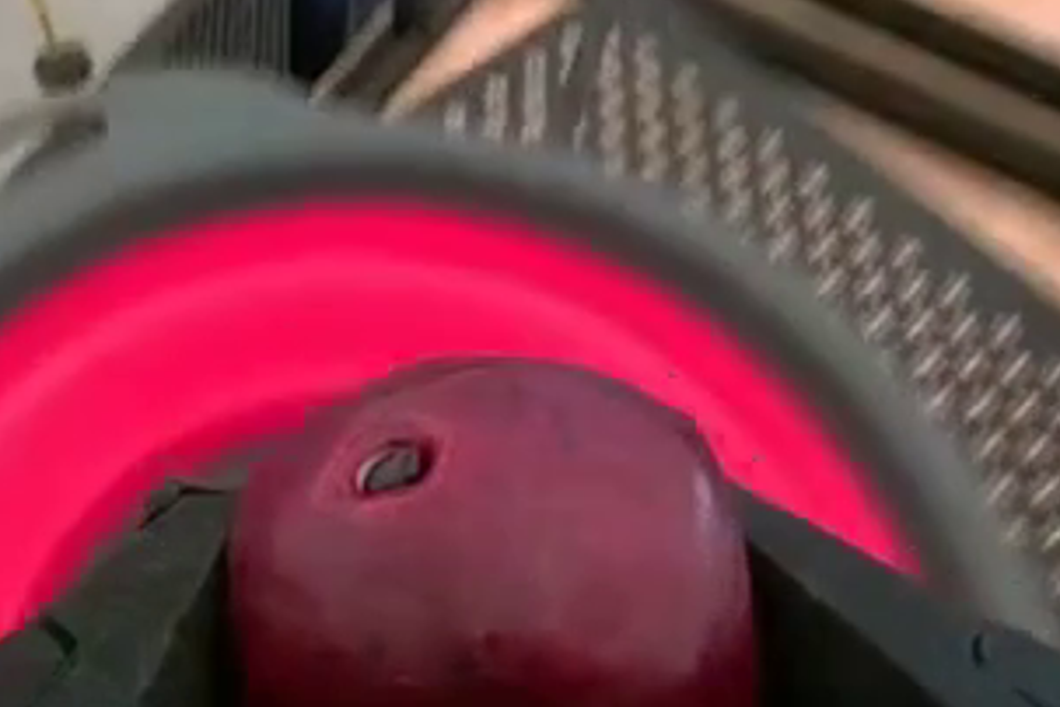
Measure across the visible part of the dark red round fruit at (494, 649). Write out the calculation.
Actual span ≈ 3.9 cm
Endpoints: (232, 649), (757, 649)
Span in the image = 757 - 232 = 525 px
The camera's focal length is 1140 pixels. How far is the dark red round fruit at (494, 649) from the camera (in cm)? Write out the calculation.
Depth = focal length × actual span / span in the image = 1140 × 3.9 / 525 = 8.5 cm
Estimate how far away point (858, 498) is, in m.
0.195
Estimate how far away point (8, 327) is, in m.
0.203
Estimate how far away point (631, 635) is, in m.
0.078
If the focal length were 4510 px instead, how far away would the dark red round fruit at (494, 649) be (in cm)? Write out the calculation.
Depth = focal length × actual span / span in the image = 4510 × 3.9 / 525 = 33.5 cm
